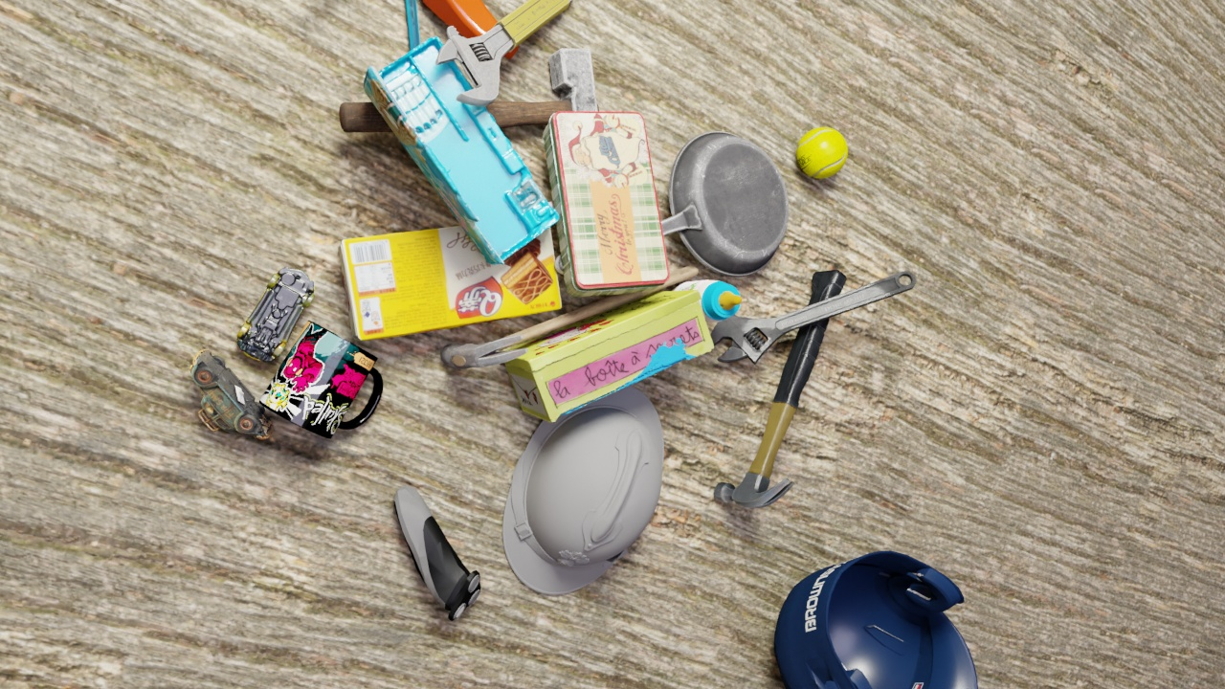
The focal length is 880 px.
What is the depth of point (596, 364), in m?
0.98
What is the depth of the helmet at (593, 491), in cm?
102.1
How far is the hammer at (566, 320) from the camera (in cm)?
103.0
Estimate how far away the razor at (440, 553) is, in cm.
98.7
